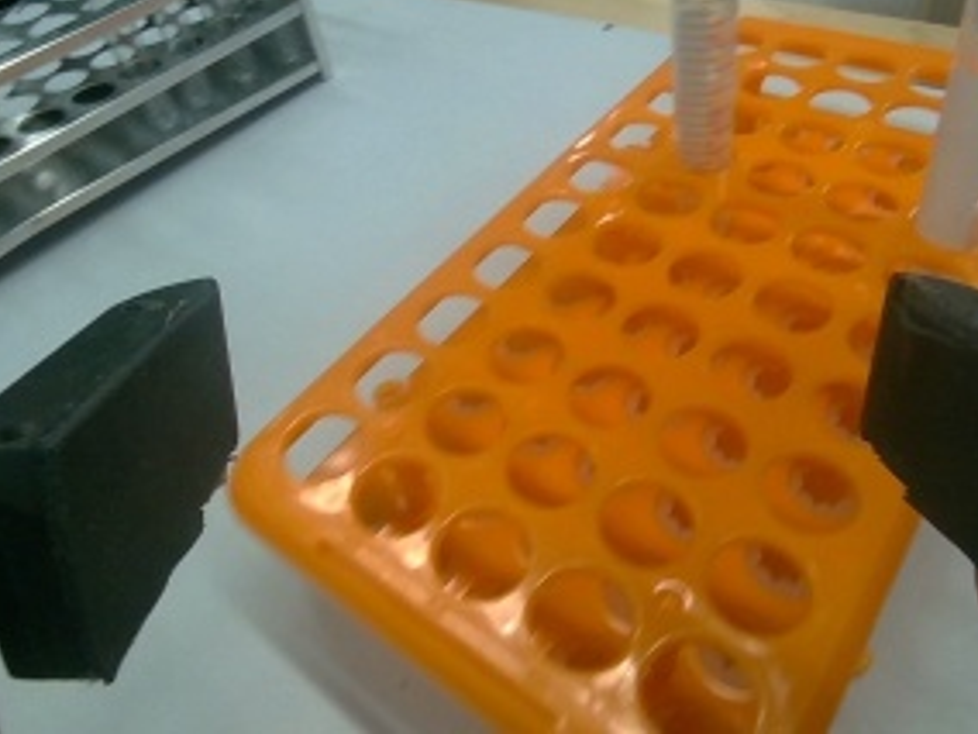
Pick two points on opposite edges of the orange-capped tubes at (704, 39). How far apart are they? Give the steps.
Actual size ≈ 1.5 cm
Opposite edges: (673, 39), (735, 39)
Size in pixels = 735 - 673 = 62 px
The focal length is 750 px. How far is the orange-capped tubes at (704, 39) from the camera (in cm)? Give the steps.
Distance = focal length · actual size / size in pixels = 750 · 1.5 / 62 = 18.1 cm
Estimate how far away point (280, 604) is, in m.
0.192
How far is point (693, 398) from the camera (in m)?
0.161
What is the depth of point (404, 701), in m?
0.172
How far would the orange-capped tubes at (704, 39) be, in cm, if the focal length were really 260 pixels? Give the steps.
Distance = focal length · actual size / size in pixels = 260 · 1.5 / 62 = 6.3 cm
